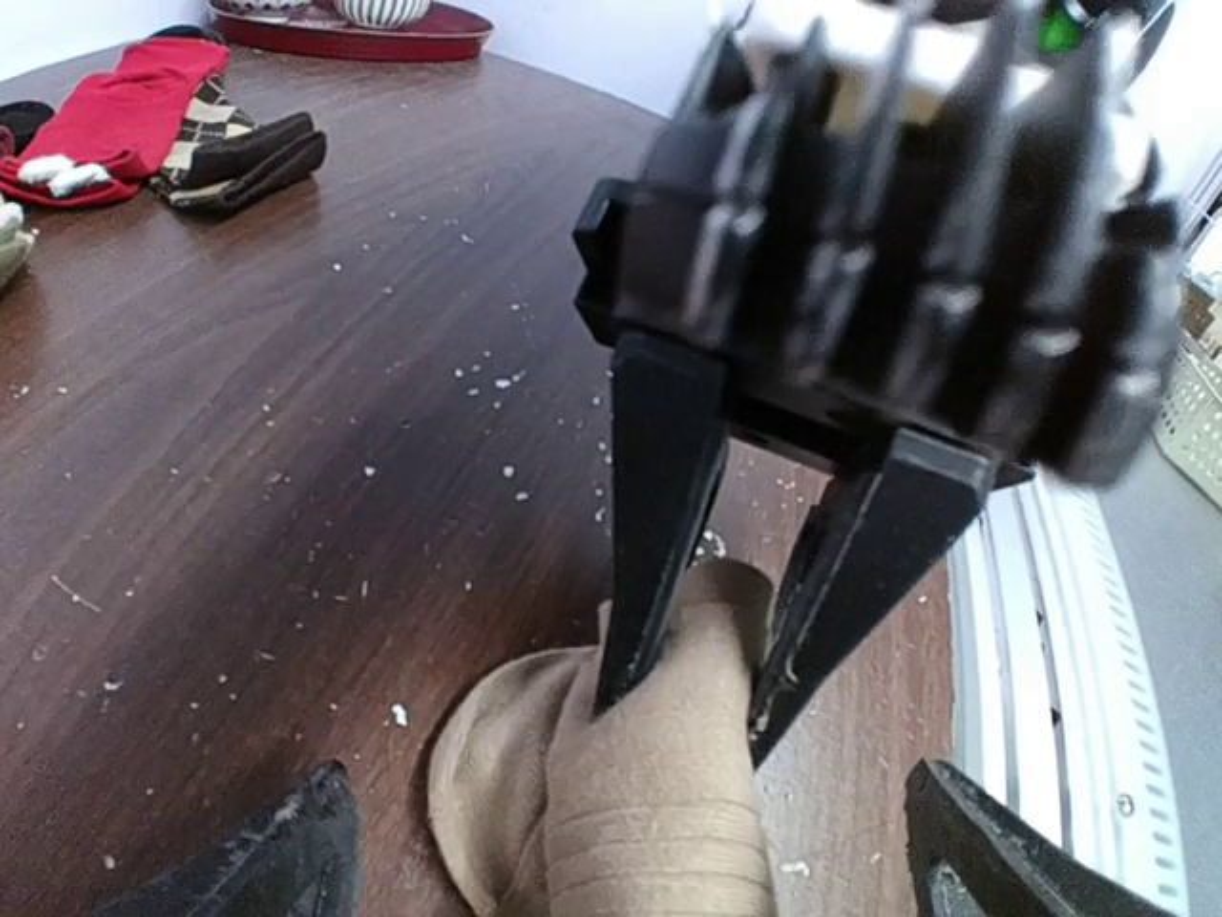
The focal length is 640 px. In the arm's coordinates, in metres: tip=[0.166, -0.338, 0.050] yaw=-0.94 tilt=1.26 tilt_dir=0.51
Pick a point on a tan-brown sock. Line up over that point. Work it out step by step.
Tan-brown sock: pixel (652, 820)
Going straight down, the gripper lands at: (634, 806)
Gap right in the picture ≈ 0.002 m
Gap up in the picture ≈ -0.003 m
Picture right, in the arm's axes = (cos(yaw), sin(yaw)) = (cos(-0.94), sin(-0.94)) = (0.590, -0.808)
Picture up, in the arm's axes = (-sin(yaw), cos(yaw)) = (0.808, 0.590)
Move = gap right × picture right + gap up × picture up = 0.002 × (0.590, -0.808) + (-0.003) × (0.808, 0.590) = (-0.001, -0.003) m
Goal = tip + move = (0.166, -0.338) + (-0.001, -0.003) = (0.165, -0.341) m
Distance to move = √((-0.001)² + (-0.003)²) = 0.003 m
Lined up already (within 0.02 m)? 0.003 < 0.02, so yes
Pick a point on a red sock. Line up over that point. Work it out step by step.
Red sock: pixel (121, 119)
Going straight down, the gripper lands at: (634, 806)
Gap right in the picture ≈ -0.280 m
Gap up in the picture ≈ 0.261 m
Picture right, in the arm's axes = (cos(yaw), sin(yaw)) = (cos(-0.94), sin(-0.94)) = (0.590, -0.808)
Picture up, in the arm's axes = (-sin(yaw), cos(yaw)) = (0.808, 0.590)
Move = gap right × picture right + gap up × picture up = -0.280 × (0.590, -0.808) + 0.261 × (0.808, 0.590) = (0.046, 0.380) m
Goal = tip + move = (0.166, -0.338) + (0.046, 0.380) = (0.212, 0.042) m
Distance to move = √(0.046² + 0.380²) = 0.383 m
Lined up already (within 0.02 m)? 0.383 ≥ 0.02, so no
